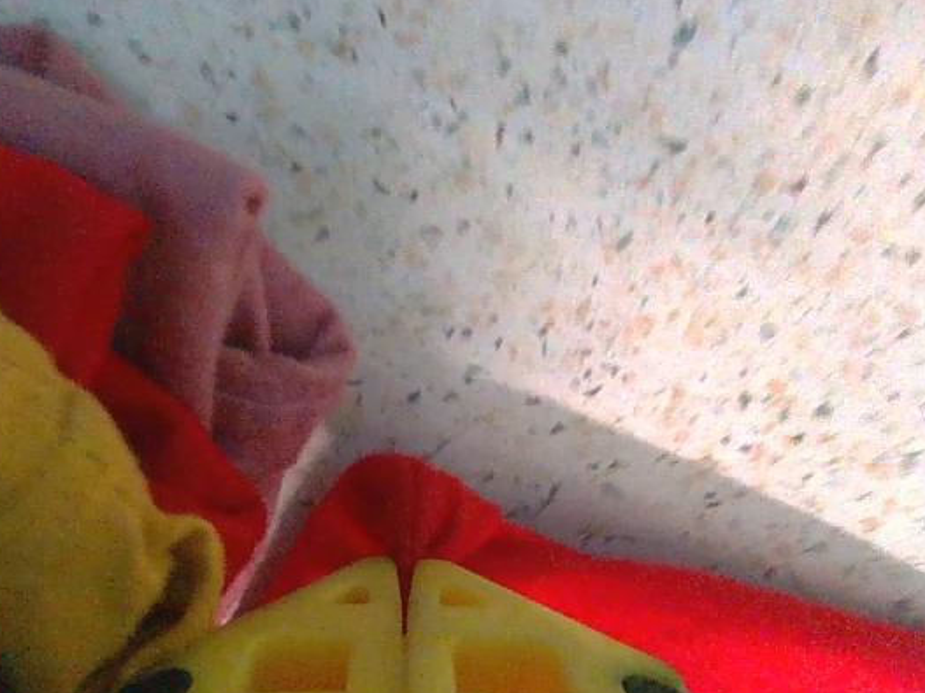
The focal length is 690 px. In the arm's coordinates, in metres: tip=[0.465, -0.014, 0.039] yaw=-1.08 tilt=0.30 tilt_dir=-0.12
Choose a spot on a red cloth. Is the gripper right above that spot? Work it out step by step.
Red cloth: pixel (806, 685)
Going straight down, the gripper lands at: (388, 547)
Error right in the image ≈ 0.084 m
Error up in the image ≈ -0.042 m
Image right, in the arm's axes = (cos(yaw), sin(yaw)) = (cos(-1.08), sin(-1.08)) = (0.471, -0.882)
Image up, in the arm's axes = (-sin(yaw), cos(yaw)) = (0.882, 0.471)
Move = error right · image right + error up · image up = 0.084 · (0.471, -0.882) + (-0.042) · (0.882, 0.471) = (0.003, -0.094) m
Target = tip + move = (0.465, -0.014) + (0.003, -0.094) = (0.468, -0.108) m
Length of the move = √(0.003² + (-0.094)²) = 0.094 m
Lined up (within 0.02 m)? 0.094 ≥ 0.02, so no
